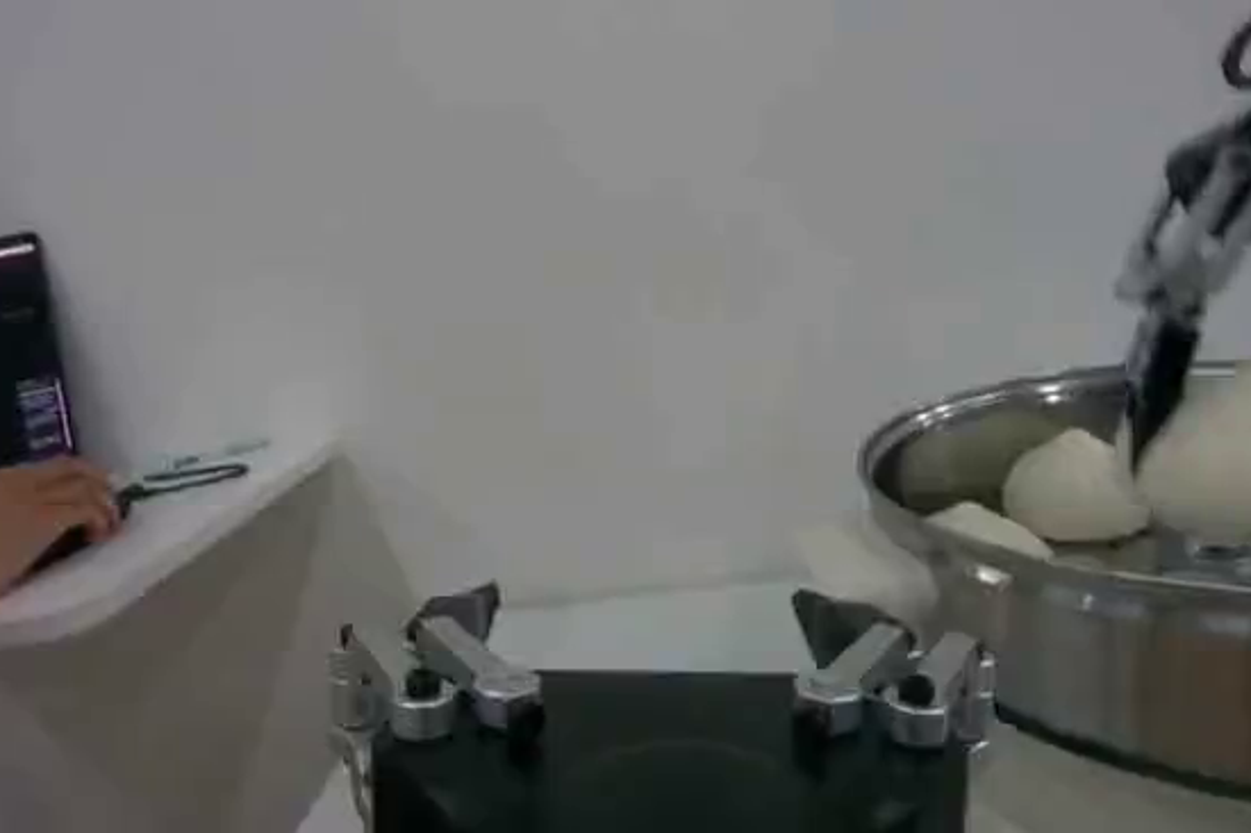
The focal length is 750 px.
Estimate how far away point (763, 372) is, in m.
0.716
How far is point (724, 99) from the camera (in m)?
0.658
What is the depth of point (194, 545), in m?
0.558
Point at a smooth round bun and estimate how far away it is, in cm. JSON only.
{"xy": [1067, 495], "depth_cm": 40.9}
